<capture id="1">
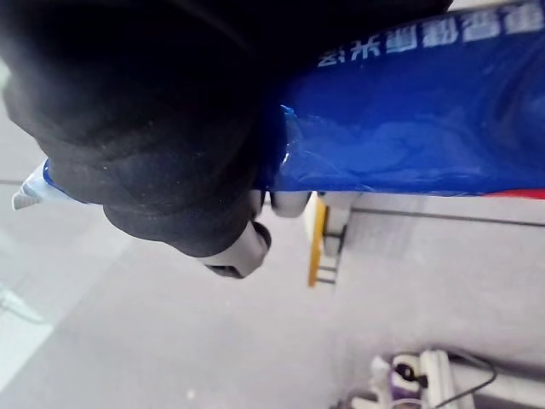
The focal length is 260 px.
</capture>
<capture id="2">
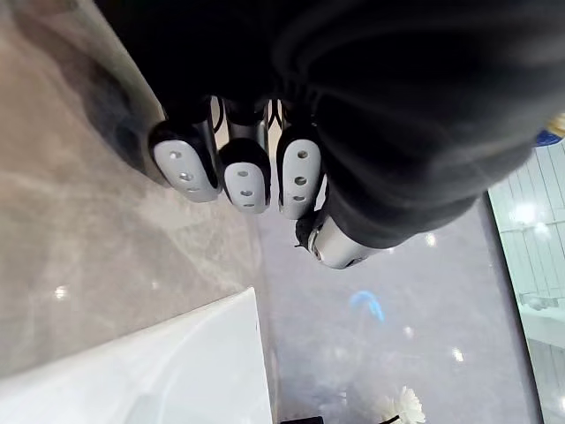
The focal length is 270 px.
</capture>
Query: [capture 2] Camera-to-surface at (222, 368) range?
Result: 17.3 centimeters.
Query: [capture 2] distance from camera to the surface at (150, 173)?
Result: 11.4 centimeters.
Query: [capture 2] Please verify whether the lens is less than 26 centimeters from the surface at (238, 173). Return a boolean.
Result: True
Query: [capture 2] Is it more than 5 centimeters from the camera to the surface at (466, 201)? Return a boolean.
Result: True
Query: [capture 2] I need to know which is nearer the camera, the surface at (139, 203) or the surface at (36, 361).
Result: The surface at (36, 361).
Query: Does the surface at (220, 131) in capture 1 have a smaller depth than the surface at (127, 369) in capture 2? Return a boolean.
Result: True
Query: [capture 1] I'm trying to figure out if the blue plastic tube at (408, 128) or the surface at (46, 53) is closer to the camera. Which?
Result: The surface at (46, 53).
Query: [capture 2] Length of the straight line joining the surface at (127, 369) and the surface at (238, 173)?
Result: 8.8 centimeters.
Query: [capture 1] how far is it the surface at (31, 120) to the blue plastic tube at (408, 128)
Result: 8.5 centimeters.
